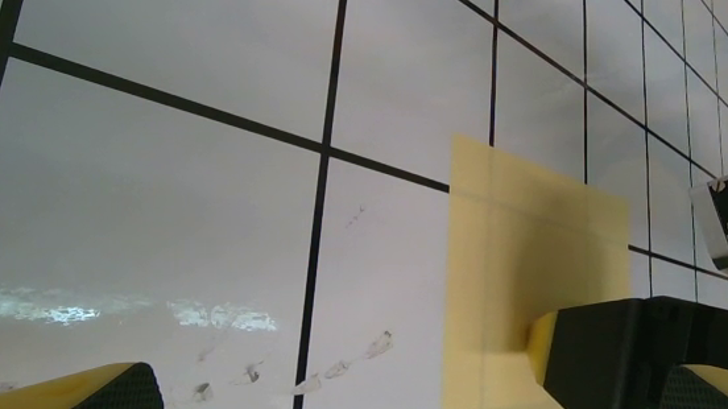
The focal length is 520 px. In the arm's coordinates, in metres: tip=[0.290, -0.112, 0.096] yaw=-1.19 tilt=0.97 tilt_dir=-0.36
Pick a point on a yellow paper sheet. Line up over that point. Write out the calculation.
Yellow paper sheet: at (540, 240)
Where the gripper would land: (201, 352)
Error right in the image: about 0.187 m
Error up in the image: about 0.049 m
Image right, in the arm's axes = (cos(yaw), sin(yaw)) = (cos(-1.19), sin(-1.19)) = (0.372, -0.928)
Image up, in the arm's axes = (-sin(yaw), cos(yaw)) = (0.928, 0.372)
Move = error right * image right + error up * image up = 0.187 * (0.372, -0.928) + 0.049 * (0.928, 0.372) = (0.115, -0.155) m
New position = tip + move = (0.290, -0.112) + (0.115, -0.155) = (0.405, -0.267) m
Distance to move = sqrt(0.115^2 + (-0.155)^2) = 0.193 m
Lined up before the move (within 0.02 m)? 0.193 >= 0.02, so no
